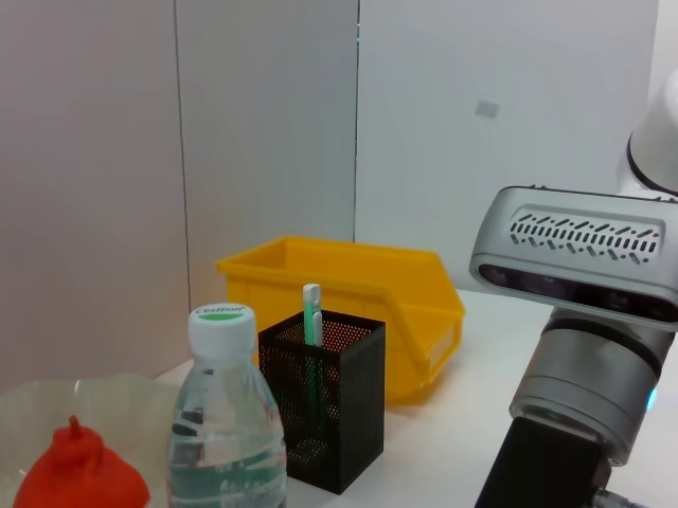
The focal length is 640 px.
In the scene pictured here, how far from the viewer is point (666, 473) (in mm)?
496

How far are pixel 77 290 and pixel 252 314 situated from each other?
306mm

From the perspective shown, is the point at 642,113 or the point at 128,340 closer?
the point at 128,340

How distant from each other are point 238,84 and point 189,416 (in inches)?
19.78

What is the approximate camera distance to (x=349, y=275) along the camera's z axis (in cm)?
71.6

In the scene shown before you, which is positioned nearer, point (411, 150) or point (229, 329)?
point (229, 329)

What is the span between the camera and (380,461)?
509 mm

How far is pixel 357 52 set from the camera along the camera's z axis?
3.191 ft

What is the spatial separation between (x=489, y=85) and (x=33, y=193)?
63.3cm

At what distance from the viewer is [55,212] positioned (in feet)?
1.734

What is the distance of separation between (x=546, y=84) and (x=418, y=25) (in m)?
0.197

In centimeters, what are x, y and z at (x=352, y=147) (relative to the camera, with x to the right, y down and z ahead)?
(3.2, -17.0, 100.2)

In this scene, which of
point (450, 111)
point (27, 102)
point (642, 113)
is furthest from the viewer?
point (450, 111)

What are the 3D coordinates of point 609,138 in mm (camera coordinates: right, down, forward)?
(367, -157, 860)

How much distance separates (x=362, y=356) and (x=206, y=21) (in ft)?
1.308

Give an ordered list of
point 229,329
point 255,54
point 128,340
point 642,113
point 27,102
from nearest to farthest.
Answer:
1. point 229,329
2. point 27,102
3. point 128,340
4. point 255,54
5. point 642,113

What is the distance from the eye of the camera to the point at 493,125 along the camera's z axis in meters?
0.918

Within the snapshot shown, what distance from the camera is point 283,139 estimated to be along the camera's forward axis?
0.822 meters

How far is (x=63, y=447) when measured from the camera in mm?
404

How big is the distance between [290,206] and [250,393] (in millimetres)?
565

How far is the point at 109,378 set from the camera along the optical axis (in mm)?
525

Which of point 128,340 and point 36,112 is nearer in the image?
point 36,112

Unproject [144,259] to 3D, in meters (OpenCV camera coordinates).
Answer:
(-0.181, 0.003, 0.626)
